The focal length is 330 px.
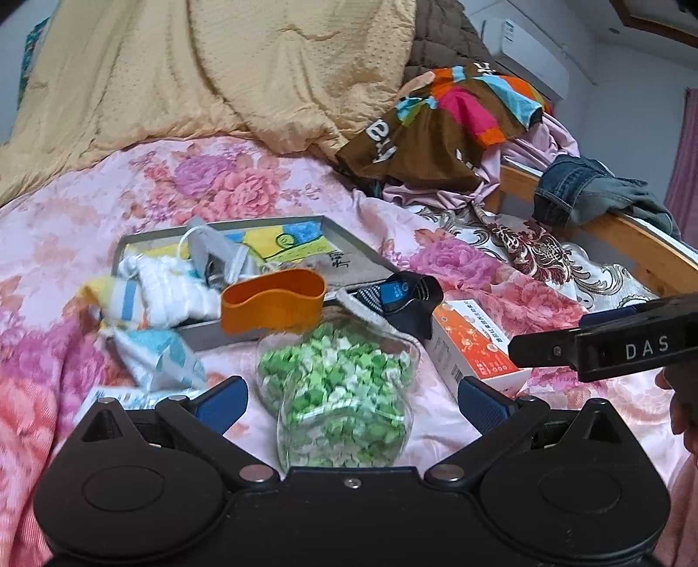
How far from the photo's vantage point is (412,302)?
377mm

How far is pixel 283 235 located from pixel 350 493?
51.7 cm

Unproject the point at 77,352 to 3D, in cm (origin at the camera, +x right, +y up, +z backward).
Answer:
(-26.5, -4.9, -22.7)

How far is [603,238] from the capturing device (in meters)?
0.45

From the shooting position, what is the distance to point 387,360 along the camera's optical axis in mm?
273

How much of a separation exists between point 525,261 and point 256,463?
19.42 inches

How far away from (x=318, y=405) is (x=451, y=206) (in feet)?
1.71

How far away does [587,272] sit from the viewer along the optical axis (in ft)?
1.32

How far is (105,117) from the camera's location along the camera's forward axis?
50.2 cm

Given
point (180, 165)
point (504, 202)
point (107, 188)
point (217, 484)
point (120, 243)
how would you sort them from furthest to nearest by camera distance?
point (504, 202)
point (180, 165)
point (107, 188)
point (120, 243)
point (217, 484)

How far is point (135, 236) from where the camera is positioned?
0.41 m

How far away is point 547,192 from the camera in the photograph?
1.532ft

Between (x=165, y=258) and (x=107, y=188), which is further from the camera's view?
(x=107, y=188)

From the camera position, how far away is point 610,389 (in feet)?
0.93

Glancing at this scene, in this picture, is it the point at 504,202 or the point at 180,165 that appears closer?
the point at 180,165

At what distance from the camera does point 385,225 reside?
1.846 feet

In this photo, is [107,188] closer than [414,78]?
Yes

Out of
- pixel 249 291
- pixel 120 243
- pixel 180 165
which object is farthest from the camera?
pixel 180 165

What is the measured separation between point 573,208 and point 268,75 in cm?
84.0

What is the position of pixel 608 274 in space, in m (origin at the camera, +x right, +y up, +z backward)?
(0.390, 0.041, -0.386)

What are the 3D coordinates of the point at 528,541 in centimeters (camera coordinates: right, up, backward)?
(2.9, -3.9, -3.7)

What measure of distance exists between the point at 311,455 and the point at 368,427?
0.153 feet
